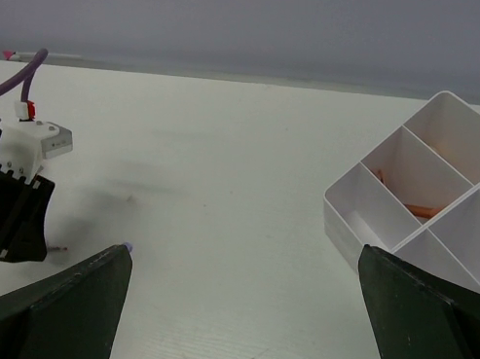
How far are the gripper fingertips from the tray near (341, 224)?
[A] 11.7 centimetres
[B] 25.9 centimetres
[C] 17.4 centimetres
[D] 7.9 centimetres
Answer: B
